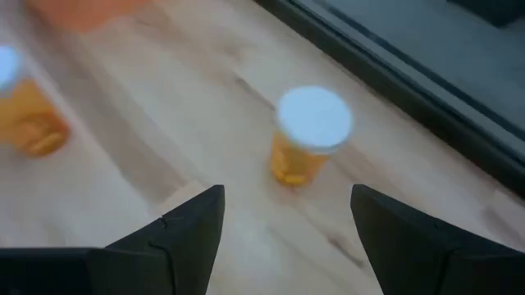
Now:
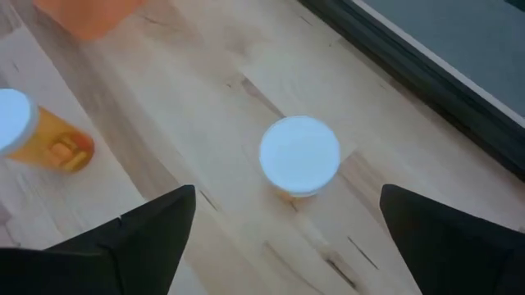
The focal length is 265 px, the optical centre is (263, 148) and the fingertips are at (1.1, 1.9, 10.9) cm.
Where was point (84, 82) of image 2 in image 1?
[64, 69]
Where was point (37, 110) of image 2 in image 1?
[22, 73]
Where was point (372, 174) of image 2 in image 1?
[364, 162]
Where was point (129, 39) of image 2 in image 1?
[118, 36]
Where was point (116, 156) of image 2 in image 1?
[97, 141]
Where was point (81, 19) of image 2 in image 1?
[70, 7]
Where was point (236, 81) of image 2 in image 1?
[230, 79]
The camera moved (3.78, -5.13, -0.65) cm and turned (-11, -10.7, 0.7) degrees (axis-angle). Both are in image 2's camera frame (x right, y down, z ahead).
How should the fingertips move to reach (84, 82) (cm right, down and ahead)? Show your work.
In image 1: (64, 69)
Lens distortion: small
Corrected for the turn = (64, 69) rotated by (11, 10.7, -0.7) degrees = (120, 25)
Parallax in y = 25 - 82 = -57 px
Pixels from centre = 25 - 148 = -123 px
Depth = (focal length * move down - pixels from centre * move ahead) / parallax = (265 * (-5.13) - (-123) * (-0.65)) / (-57) = (-1359.45 - 79.95) / (-57) = -1439.4 / (-57) = 25.3 cm
Right of the camera ~ -17.4 cm
Down from the camera ~ -6.4 cm
From the fingertips = (right, down, depth) - fingertips = (-17.4, -6.4, 25.3) - (1.1, 1.9, 10.9) = (-18.5, -8.3, 14.4) cm
Between the fingers? no
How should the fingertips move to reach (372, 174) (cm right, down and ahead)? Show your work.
In image 1: (364, 162)
Lens distortion: small
Corrected for the turn = (364, 162) rotated by (11, 10.7, -0.7) degrees = (427, 108)
Parallax in y = 108 - 174 = -66 px
Pixels from centre = 108 - 148 = -40 px
Depth = (focal length * move down - pixels from centre * move ahead) / parallax = (265 * (-5.13) - (-40) * (-0.65)) / (-66) = (-1359.45 - 26) / (-66) = -1385.45 / (-66) = 21.0 cm
Right of the camera = (x - centre x) * depth / focal length = (372 - 263) * 21.0 / 265 = 8.6 cm
Down from the camera = (y - centre y) * depth / focal length = (174 - 148) * 21.0 / 265 = 2.1 cm
From the fingertips = (right, down, depth) - fingertips = (8.6, 2.1, 21.0) - (1.1, 1.9, 10.9) = (7.5, 0.2, 10.1) cm
Between the fingers? no
